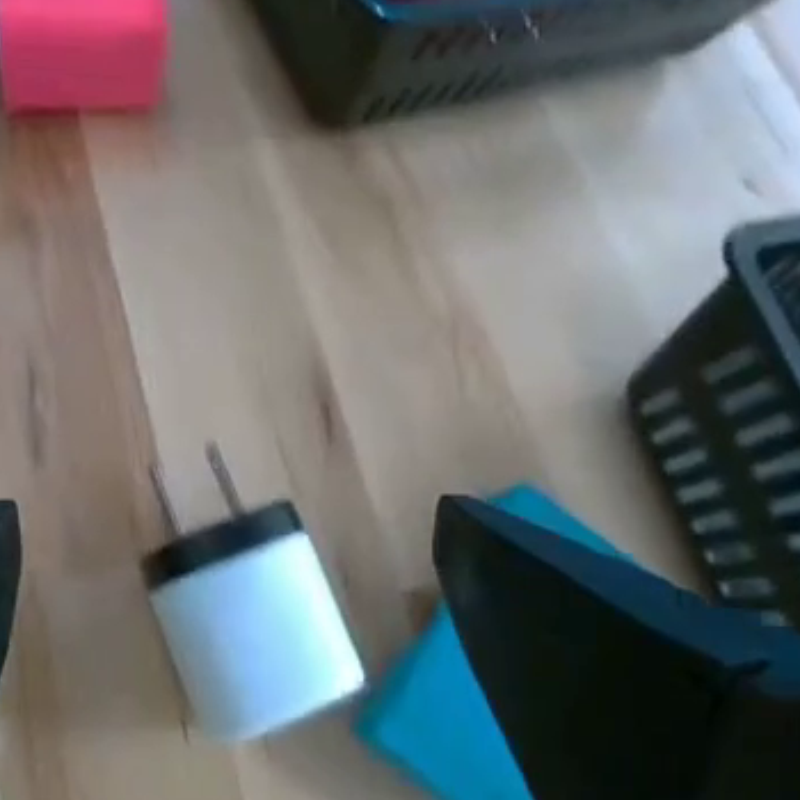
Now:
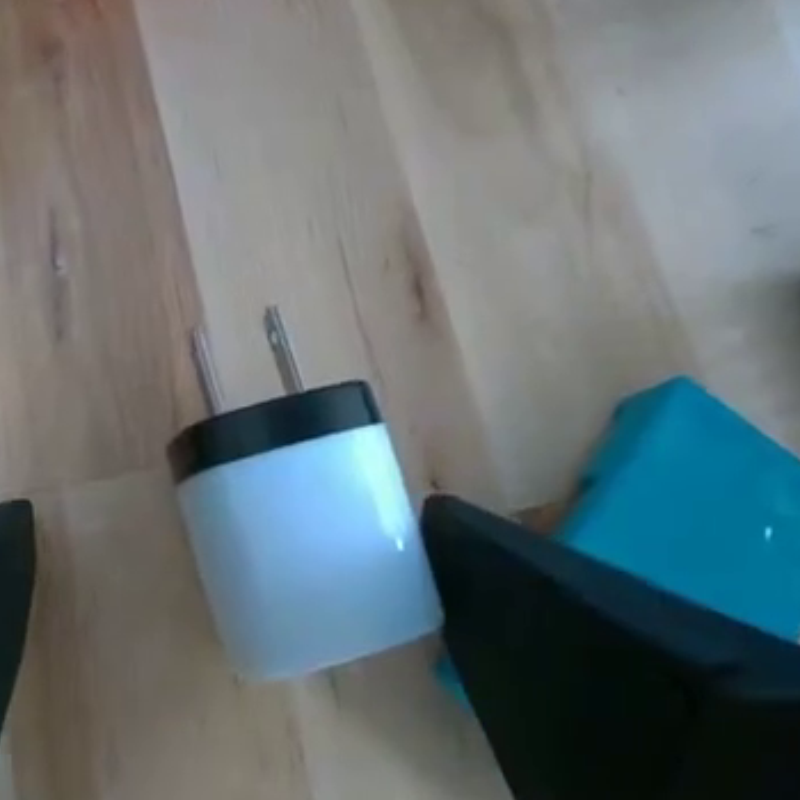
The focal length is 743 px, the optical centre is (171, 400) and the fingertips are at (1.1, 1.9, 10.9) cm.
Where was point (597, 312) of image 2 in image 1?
[467, 430]
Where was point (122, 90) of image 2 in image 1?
[86, 254]
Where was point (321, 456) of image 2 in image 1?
[262, 562]
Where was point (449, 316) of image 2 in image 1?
[351, 440]
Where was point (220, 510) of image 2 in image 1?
[188, 610]
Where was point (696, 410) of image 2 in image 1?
[536, 513]
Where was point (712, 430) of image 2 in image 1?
[549, 529]
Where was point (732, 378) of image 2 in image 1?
[567, 481]
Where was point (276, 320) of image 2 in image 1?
[215, 451]
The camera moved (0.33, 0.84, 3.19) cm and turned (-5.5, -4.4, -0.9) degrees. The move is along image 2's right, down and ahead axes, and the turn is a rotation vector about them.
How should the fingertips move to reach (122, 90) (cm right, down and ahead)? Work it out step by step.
In image 1: (86, 254)
Lens distortion: small
With the camera's turn undone = (86, 254) rotated by (5.5, 4.4, 0.9) degrees = (145, 178)
Shift in y = 178 - 90 = 88 px
Pixels from centre = 178 - 400 = -222 px
Depth = (focal length * move down - pixels from centre * move ahead) / shift = (743 * 0.84 - (-222) * 3.19) / 88 = (624.12 - (-708.18)) / 88 = 1332.3 / 88 = 15.1 cm
Right of the camera = (x - centre x) * depth / focal length = (122 - 171) * 15.1 / 743 = -1.0 cm
Down from the camera = (y - centre y) * depth / focal length = (90 - 400) * 15.1 / 743 = -6.3 cm
Offset = (right, down, depth) - fingertips = (-1.0, -6.3, 15.1) - (1.1, 1.9, 10.9) = (-2.1, -8.2, 4.2) cm
Between the fingers? no
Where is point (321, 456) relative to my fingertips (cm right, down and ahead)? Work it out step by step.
In image 1: (262, 562)
Lens distortion: small
With the camera's turn undone = (262, 562) rotated by (5.5, 4.4, 0.9) degrees = (317, 492)
Shift in y = 492 - 456 = 36 px
Pixels from centre = 492 - 400 = 92 px
Depth = (focal length * move down - pixels from centre * move ahead) / shift = (743 * 0.84 - 92 * 3.19) / 36 = (624.12 - 293.48) / 36 = 330.64 / 36 = 9.2 cm
Right of the camera = (x - centre x) * depth / focal length = (321 - 171) * 9.2 / 743 = 1.9 cm
Down from the camera = (y - centre y) * depth / focal length = (456 - 400) * 9.2 / 743 = 0.7 cm
Offset = (right, down, depth) - fingertips = (1.9, 0.7, 9.2) - (1.1, 1.9, 10.9) = (0.8, -1.2, -1.7) cm
Between the fingers? maybe
